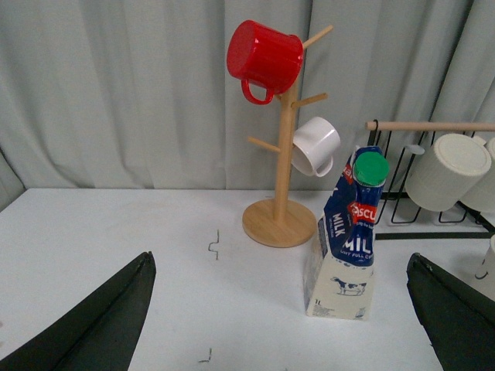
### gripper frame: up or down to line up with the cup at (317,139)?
down

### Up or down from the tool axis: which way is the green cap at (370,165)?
down

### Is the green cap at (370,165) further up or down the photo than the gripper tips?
up

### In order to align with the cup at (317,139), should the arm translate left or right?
right

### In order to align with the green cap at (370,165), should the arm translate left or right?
right

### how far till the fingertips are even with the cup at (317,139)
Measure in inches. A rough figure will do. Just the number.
14

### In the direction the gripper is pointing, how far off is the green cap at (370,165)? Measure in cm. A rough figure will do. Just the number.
18

